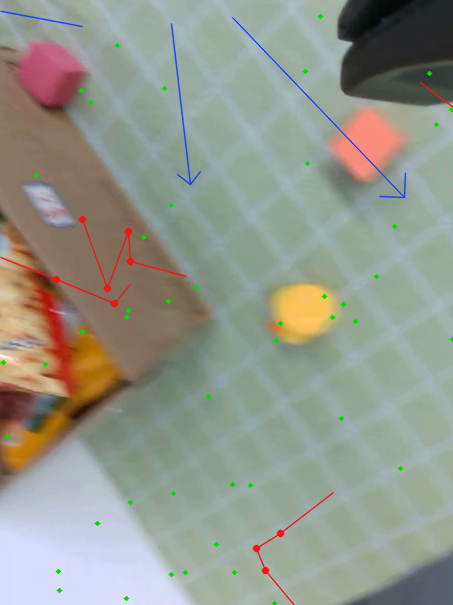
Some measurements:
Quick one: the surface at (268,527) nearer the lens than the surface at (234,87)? no
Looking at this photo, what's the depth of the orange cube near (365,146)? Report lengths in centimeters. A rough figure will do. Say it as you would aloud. forty-three centimetres
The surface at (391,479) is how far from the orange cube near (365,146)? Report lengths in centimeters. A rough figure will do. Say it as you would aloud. twenty-six centimetres
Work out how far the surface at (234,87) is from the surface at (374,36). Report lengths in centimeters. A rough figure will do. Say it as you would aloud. forty-one centimetres
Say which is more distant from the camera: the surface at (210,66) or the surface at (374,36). the surface at (210,66)
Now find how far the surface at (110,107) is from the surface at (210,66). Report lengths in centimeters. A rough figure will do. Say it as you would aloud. ten centimetres
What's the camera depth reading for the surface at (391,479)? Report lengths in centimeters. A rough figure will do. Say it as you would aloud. fifty-one centimetres
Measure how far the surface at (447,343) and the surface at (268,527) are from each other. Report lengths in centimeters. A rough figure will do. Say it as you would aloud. twenty-four centimetres
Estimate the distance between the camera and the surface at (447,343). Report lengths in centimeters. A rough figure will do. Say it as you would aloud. forty-seven centimetres
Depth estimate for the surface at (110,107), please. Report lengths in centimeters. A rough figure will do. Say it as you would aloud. fifty-three centimetres
